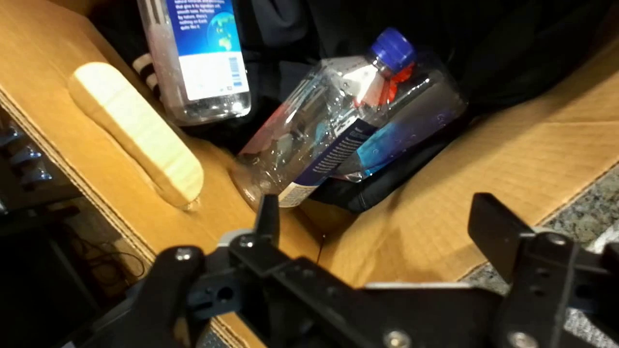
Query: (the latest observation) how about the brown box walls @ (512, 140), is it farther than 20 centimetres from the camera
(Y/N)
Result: Y
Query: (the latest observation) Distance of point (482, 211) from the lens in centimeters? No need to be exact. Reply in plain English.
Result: Looking through the camera, point (482, 211) is about 15 centimetres away.
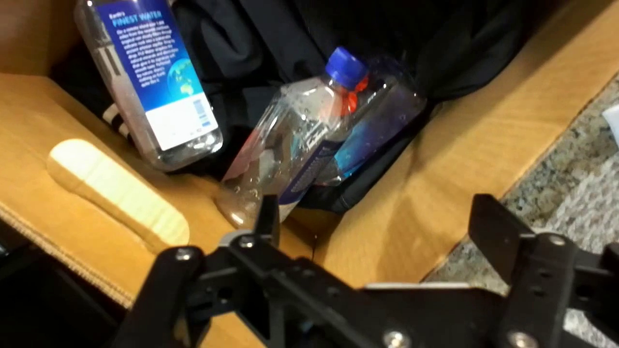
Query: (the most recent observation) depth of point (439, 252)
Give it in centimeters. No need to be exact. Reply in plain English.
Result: The range from the camera to point (439, 252) is 20 centimetres.
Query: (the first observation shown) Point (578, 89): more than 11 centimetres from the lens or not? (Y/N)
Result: Y
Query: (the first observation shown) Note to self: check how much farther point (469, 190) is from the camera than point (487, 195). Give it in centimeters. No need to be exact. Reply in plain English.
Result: Subtracting the depth of point (487, 195) from that of point (469, 190) gives 10 centimetres.
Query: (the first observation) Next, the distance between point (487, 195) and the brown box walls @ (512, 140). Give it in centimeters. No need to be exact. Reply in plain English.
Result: From point (487, 195) to the brown box walls @ (512, 140) it is 13 centimetres.
